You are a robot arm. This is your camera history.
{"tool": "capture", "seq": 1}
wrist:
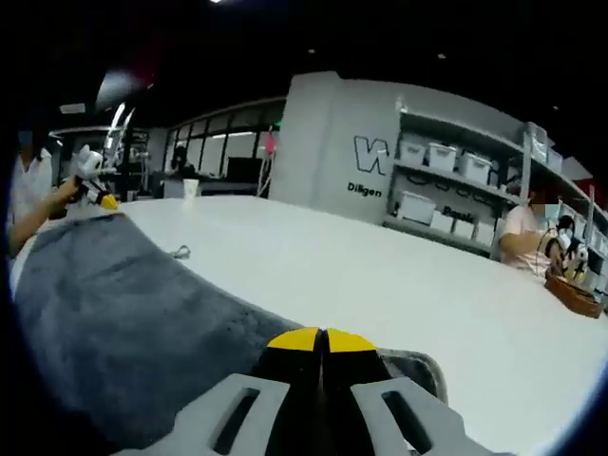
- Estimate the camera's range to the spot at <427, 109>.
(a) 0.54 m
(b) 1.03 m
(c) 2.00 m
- c
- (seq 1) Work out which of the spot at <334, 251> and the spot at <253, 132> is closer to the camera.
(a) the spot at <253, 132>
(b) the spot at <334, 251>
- b
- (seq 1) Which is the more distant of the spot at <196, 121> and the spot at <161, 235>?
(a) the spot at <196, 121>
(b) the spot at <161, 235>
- a
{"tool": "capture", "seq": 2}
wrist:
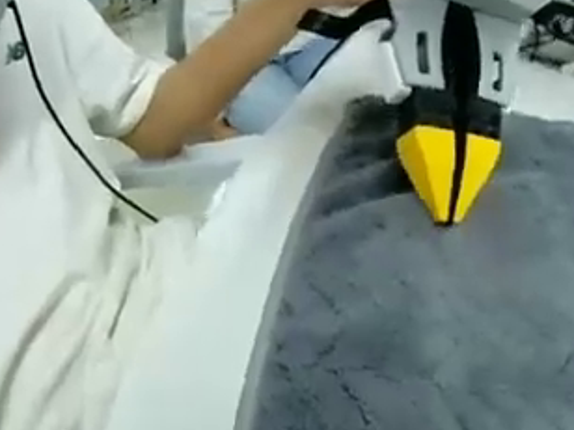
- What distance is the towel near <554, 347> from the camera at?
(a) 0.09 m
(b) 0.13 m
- b
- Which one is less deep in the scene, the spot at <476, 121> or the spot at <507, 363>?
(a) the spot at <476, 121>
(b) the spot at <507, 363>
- b
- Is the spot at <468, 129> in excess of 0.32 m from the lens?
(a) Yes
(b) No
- b
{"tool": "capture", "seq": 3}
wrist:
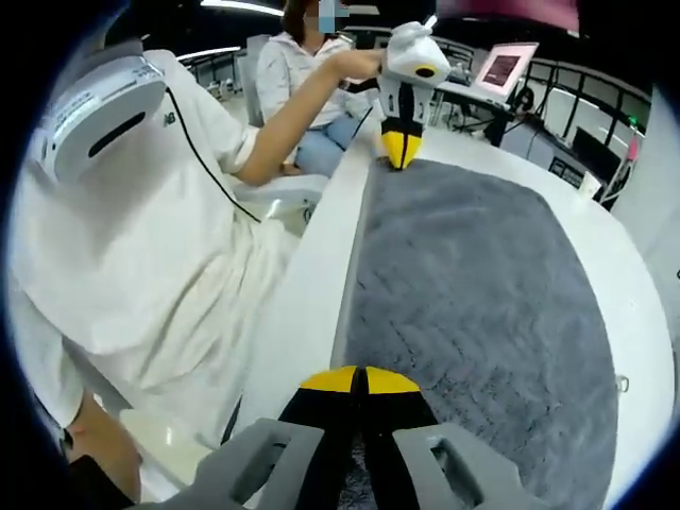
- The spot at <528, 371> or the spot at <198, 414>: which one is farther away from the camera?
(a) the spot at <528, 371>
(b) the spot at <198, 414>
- b
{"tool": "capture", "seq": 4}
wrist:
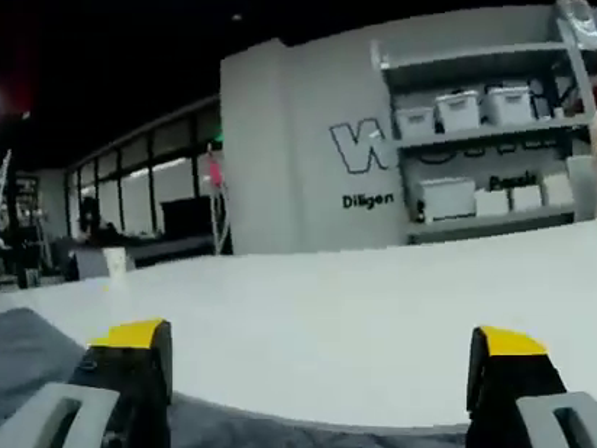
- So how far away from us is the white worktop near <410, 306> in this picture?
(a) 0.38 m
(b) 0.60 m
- a
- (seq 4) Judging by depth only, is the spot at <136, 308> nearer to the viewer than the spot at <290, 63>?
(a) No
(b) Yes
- b
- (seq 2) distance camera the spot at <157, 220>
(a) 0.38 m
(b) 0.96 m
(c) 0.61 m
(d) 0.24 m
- a
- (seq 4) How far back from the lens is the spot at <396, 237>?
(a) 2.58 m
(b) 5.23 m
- a
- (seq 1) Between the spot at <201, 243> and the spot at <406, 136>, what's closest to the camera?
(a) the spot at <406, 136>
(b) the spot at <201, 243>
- b
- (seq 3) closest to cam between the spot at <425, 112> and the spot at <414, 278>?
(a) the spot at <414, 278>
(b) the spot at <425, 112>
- a
